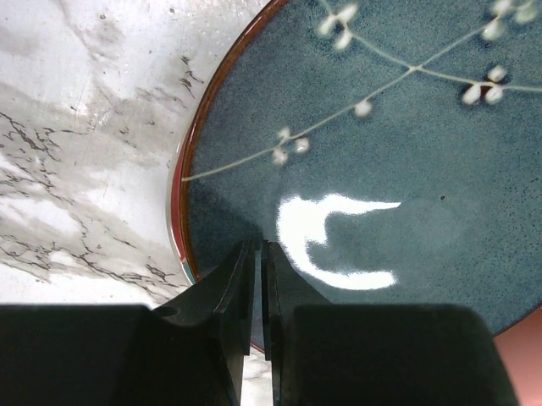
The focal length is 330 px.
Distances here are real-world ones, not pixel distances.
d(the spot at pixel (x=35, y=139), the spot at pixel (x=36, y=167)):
1.4 cm
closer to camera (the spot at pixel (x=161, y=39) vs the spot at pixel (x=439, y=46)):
the spot at pixel (x=439, y=46)
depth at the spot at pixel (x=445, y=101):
14.2 cm
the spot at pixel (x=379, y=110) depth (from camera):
13.9 cm
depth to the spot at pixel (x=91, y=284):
20.1 cm
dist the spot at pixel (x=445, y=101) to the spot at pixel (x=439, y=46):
2.4 cm
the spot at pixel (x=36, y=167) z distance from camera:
16.6 cm
